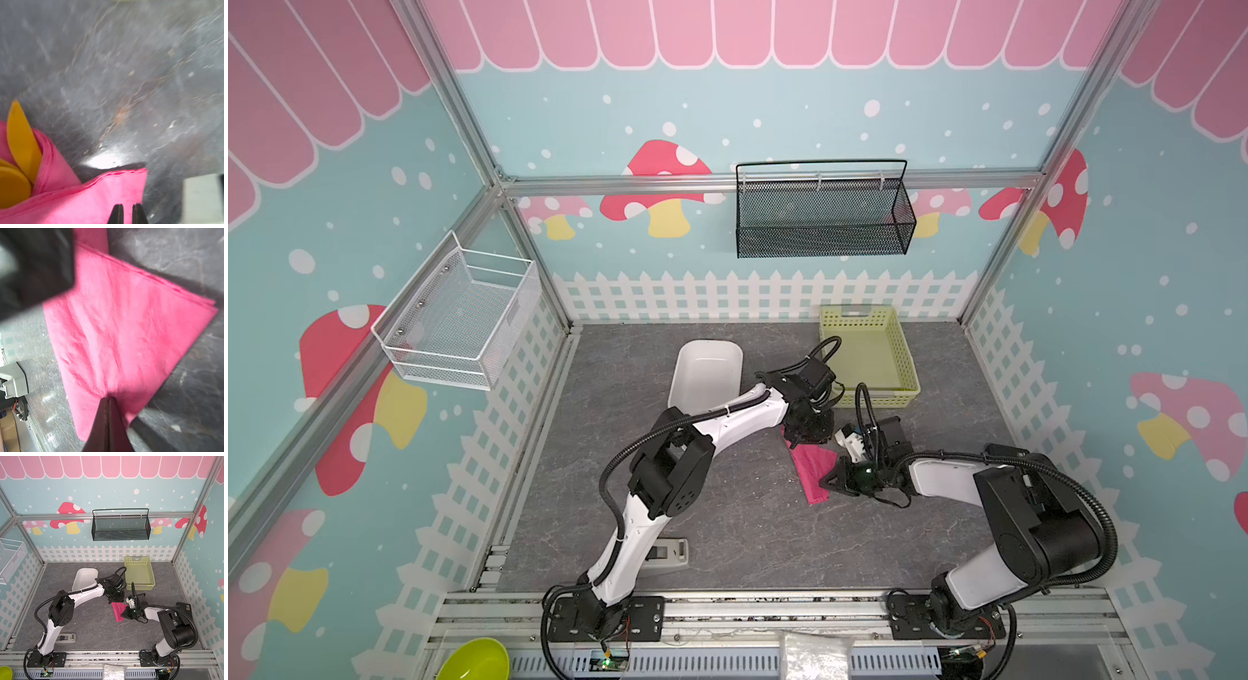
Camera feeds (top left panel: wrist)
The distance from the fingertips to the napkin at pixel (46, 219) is 5 cm.
